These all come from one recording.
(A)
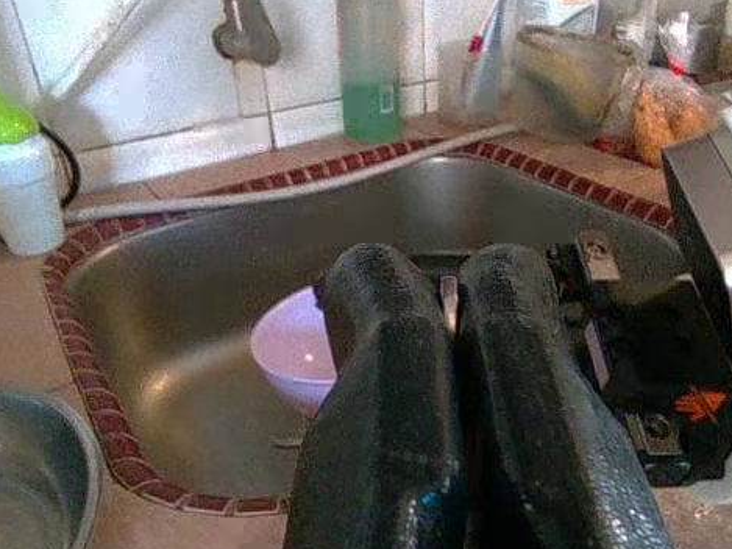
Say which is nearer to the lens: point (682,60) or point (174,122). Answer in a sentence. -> The closer one is point (174,122).
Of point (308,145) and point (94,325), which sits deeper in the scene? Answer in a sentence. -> That's point (308,145).
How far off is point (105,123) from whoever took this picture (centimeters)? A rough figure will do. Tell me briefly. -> Somewhere near 55 centimetres.
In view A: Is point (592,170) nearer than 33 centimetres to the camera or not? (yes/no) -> No.
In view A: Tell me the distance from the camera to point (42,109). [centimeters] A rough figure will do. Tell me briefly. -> Roughly 52 centimetres from the viewpoint.
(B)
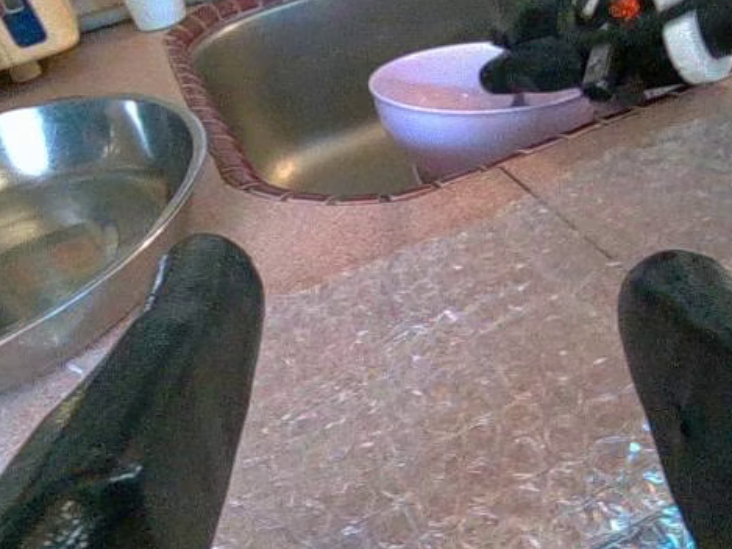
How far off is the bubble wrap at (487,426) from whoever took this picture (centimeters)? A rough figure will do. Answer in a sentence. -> That's 16 centimetres.
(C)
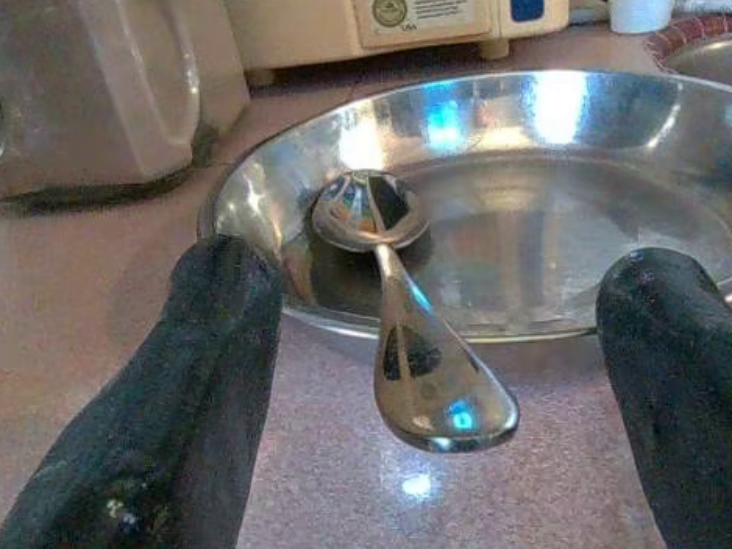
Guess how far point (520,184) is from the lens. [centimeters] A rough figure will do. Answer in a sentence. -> The camera is 24 centimetres from point (520,184).
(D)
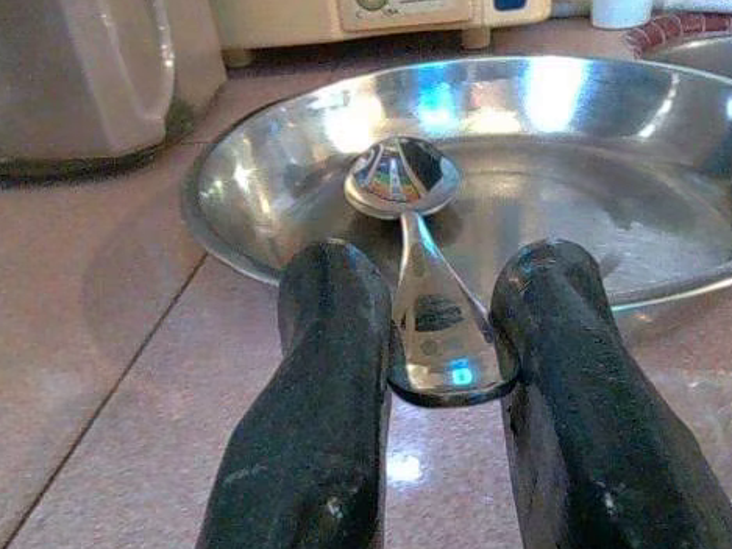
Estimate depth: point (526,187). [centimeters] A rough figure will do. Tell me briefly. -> Looks like 23 centimetres.
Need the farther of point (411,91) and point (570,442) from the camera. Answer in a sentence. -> It would be point (411,91).
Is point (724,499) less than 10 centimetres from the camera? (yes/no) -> Yes.
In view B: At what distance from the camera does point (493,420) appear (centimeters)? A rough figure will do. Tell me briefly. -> Maybe 16 centimetres.
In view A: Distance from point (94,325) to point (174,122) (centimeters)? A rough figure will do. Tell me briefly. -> approx 23 centimetres
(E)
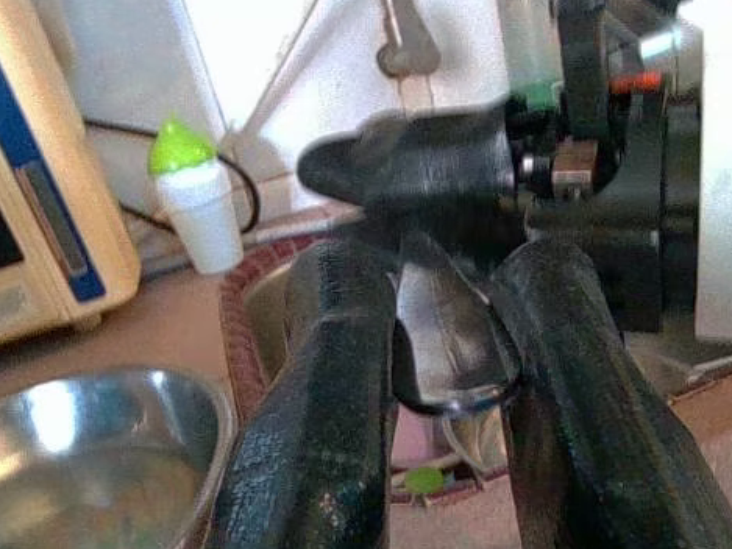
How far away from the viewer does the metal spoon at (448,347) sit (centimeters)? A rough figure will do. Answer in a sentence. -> It's about 9 centimetres away.
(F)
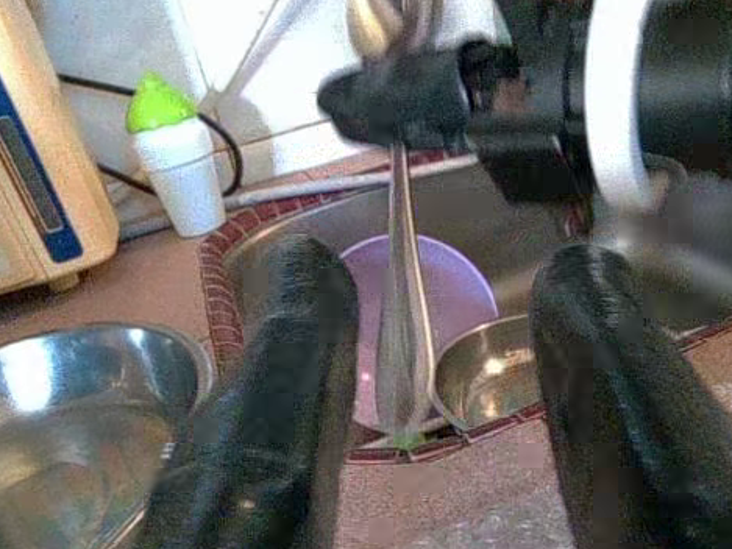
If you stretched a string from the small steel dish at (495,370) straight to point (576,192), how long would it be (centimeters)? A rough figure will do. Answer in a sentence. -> That's roughly 25 centimetres.
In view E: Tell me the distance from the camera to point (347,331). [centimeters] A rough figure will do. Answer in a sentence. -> Its depth is about 8 centimetres.
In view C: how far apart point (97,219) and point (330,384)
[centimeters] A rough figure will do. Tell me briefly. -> Around 17 centimetres.
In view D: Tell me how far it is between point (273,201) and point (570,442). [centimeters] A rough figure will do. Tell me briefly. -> ~17 centimetres
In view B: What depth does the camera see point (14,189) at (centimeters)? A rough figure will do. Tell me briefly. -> Maybe 29 centimetres.
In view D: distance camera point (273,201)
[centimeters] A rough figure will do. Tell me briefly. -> 22 centimetres.
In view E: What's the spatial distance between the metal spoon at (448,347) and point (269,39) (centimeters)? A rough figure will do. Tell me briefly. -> Around 51 centimetres.
